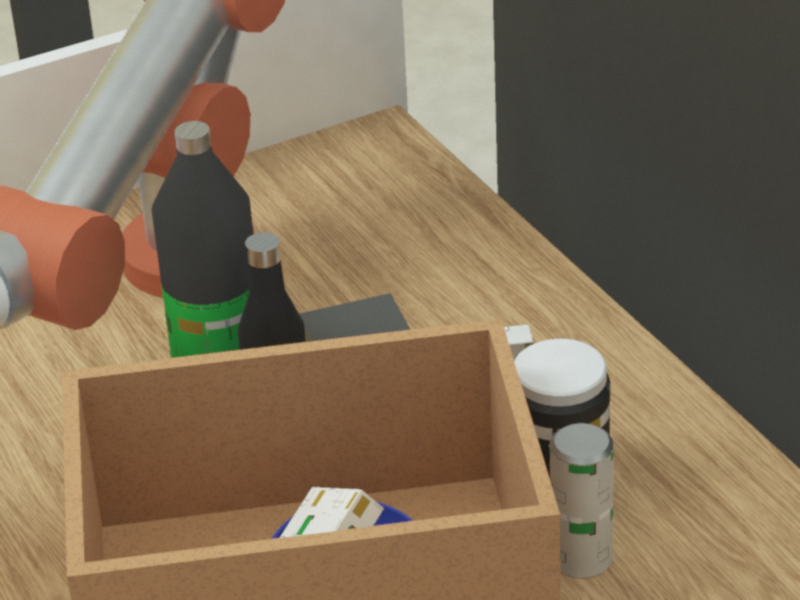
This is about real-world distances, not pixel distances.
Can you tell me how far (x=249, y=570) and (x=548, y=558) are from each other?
0.770 feet

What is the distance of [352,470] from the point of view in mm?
2003

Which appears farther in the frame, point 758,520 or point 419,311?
point 419,311

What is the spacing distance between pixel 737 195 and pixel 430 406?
0.458m

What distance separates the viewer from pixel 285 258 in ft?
7.662

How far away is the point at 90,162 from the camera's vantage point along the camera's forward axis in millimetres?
2048

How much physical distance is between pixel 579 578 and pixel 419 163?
68.7 cm

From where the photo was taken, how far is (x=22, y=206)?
2008mm

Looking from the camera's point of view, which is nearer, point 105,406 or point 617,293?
point 105,406

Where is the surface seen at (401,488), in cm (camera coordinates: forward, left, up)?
(202.3, -0.1, -17.0)

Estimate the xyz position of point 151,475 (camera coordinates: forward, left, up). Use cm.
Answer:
(197.4, 21.8, -15.4)

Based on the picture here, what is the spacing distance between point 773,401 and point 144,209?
0.674 metres

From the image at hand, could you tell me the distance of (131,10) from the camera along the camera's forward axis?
4549 millimetres

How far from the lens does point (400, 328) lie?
6.957ft

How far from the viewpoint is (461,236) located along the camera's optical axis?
2.354m

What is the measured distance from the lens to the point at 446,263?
2.315 metres
